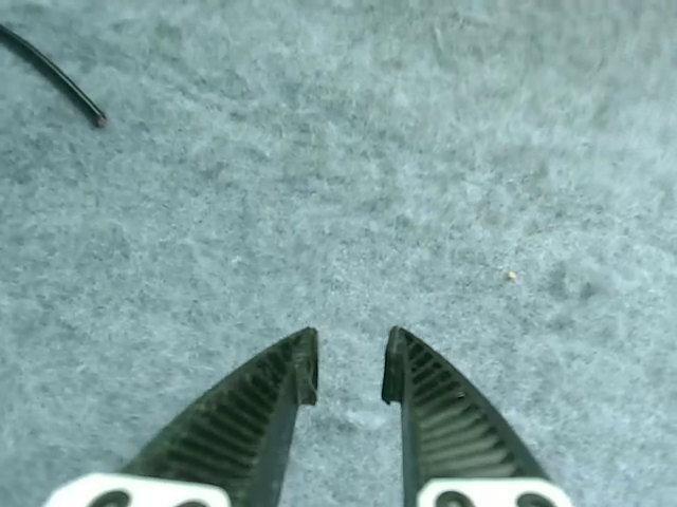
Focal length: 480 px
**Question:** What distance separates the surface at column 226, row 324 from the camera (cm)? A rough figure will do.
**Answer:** 16 centimetres.

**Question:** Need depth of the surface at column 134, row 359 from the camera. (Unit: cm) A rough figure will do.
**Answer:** 16 centimetres.

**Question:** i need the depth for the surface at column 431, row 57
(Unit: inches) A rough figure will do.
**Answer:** 7 inches.

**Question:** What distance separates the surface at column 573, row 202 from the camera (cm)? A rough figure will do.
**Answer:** 18 centimetres.

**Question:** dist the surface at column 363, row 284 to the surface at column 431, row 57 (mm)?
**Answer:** 85 millimetres.

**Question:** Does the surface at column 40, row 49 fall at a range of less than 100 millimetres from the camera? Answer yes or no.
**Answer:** No.

